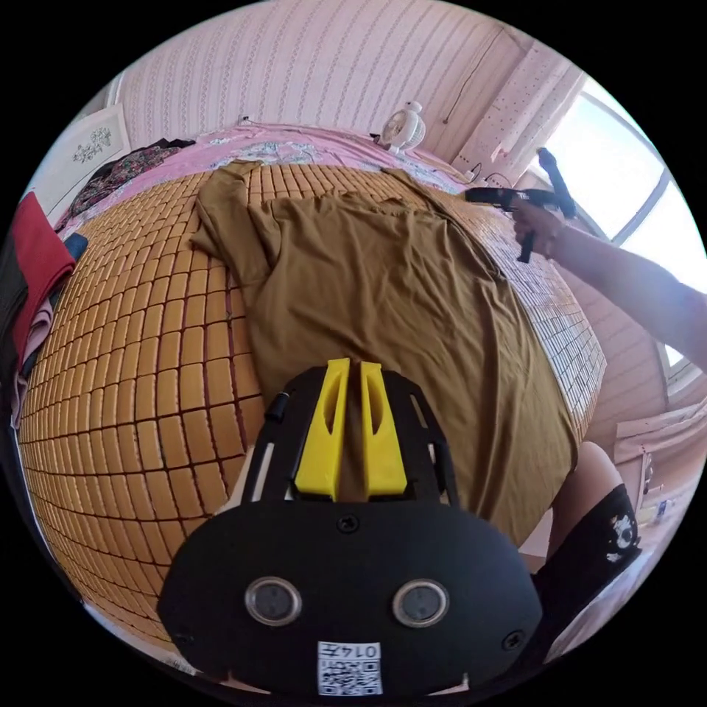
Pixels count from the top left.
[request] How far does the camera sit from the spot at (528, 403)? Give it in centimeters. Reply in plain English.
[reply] The z-distance from the camera to the spot at (528, 403) is 29.8 cm.
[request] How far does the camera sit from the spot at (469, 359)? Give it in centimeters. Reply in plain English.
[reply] The z-distance from the camera to the spot at (469, 359) is 29.8 cm.
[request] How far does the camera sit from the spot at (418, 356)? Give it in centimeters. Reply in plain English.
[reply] The z-distance from the camera to the spot at (418, 356) is 27.2 cm.
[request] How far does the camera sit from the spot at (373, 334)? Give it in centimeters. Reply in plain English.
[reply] The z-distance from the camera to the spot at (373, 334) is 26.7 cm.
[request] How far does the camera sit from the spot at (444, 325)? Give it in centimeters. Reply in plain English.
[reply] The z-distance from the camera to the spot at (444, 325) is 31.2 cm.
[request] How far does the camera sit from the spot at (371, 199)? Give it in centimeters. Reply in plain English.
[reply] The z-distance from the camera to the spot at (371, 199) is 43.8 cm.
